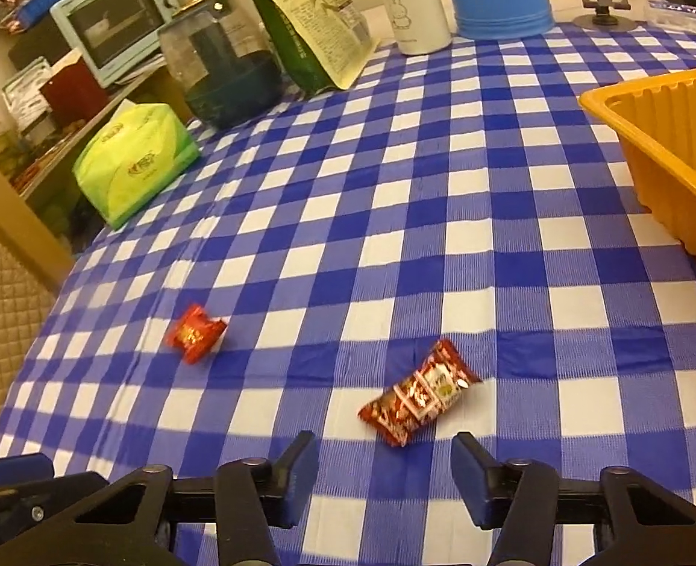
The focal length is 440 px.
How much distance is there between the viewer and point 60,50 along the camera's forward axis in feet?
2.908

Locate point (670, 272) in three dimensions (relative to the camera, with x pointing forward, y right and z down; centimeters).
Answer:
(19.7, 17.1, -1.1)

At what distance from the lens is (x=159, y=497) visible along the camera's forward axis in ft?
0.240

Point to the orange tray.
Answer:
(680, 157)

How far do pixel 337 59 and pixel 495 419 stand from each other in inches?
18.05

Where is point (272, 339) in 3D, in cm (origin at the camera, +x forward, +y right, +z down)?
(26.2, -4.5, 3.3)

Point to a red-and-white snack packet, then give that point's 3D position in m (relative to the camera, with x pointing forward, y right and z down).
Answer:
(420, 392), at (0.188, 0.031, 0.047)

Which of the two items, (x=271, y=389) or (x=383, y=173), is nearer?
(x=271, y=389)

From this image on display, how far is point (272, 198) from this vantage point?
372mm

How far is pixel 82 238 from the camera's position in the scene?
3.402 ft

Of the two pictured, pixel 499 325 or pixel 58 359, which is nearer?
pixel 499 325

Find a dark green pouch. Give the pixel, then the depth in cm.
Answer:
(299, 7), 45.6 cm

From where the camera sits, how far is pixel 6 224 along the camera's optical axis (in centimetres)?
73.4

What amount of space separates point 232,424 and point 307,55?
410 millimetres

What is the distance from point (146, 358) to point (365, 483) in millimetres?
190

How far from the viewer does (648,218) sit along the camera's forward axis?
225mm

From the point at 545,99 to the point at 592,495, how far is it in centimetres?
36.4

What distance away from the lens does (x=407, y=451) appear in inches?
7.32

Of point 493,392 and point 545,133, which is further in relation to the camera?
point 545,133

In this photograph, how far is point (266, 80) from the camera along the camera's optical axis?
1.678 ft
